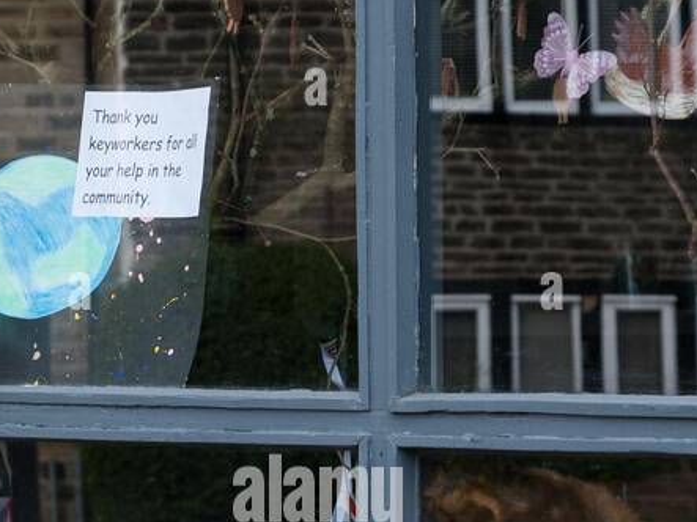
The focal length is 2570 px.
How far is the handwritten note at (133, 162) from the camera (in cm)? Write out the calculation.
Edge pixels: (77, 154), (207, 154)
Physical size ≈ 23.5 cm
Apparent size = 207 - 77 = 130 px
Depth = focal length * physical size / apparent size = 2570 * 23.5 / 130 = 464.6 cm
